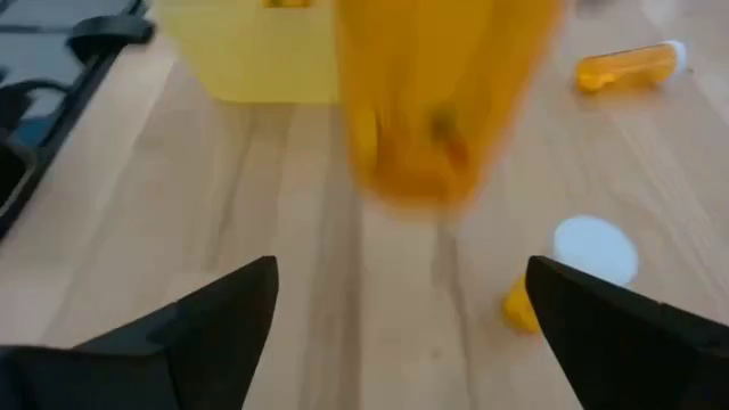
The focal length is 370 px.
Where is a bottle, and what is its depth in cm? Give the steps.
Pixel: (641, 67)
Edge pixels: (627, 50), (635, 87)
Apparent span = sqrt((635 - 627)**2 + (87 - 50)**2) = 38 px
Actual span ~ 2.6 cm
Depth = focal length * actual span / apparent span = 370 * 2.6 / 38 = 25.3 cm
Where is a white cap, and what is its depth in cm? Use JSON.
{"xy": [594, 246], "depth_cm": 11.9}
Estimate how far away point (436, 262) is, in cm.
18.1
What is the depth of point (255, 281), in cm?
8.9
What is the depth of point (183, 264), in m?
0.180
